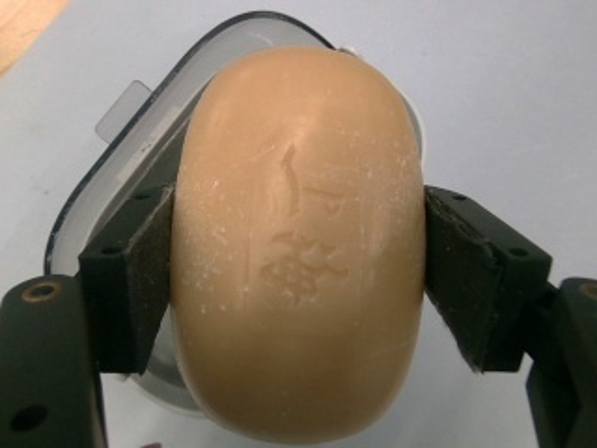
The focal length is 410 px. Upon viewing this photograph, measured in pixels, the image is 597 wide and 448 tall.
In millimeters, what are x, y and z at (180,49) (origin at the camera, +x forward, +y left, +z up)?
(187, 56, 82)

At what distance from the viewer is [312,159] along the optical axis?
0.079m

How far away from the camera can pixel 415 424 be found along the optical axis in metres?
0.167

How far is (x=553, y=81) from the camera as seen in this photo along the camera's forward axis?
0.627 ft

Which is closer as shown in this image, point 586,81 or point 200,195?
point 200,195

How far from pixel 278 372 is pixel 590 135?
7.34 inches

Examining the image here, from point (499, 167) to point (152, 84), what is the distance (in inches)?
6.34

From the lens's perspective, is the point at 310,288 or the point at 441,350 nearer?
the point at 310,288

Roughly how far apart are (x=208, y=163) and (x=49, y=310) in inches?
1.55

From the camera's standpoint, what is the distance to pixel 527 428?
169 millimetres

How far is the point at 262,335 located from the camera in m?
0.075

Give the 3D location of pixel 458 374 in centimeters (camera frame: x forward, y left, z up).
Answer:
(17.1, -6.5, -6.2)

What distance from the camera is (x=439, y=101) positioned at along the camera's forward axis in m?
0.188

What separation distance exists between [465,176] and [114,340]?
160 millimetres

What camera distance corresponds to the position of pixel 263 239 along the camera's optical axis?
0.246 feet

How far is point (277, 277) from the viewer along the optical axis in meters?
0.075

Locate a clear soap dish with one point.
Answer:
[94, 200]

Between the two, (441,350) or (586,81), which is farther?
(586,81)
